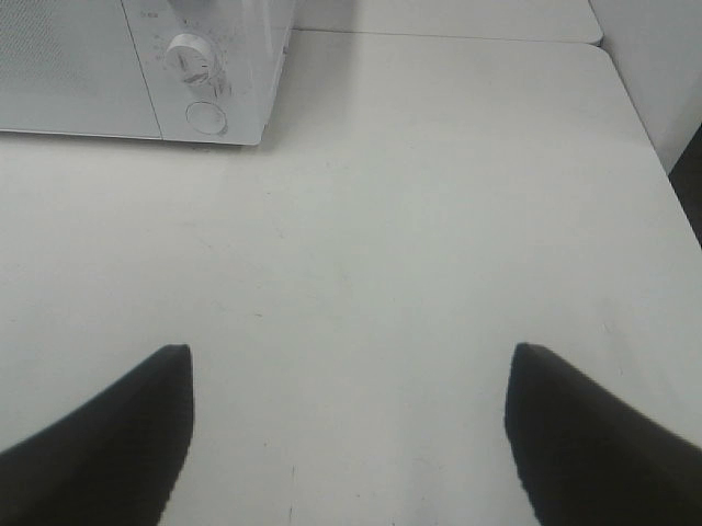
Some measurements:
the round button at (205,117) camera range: 0.498 meters
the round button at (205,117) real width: 0.035 meters
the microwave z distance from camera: 0.463 meters
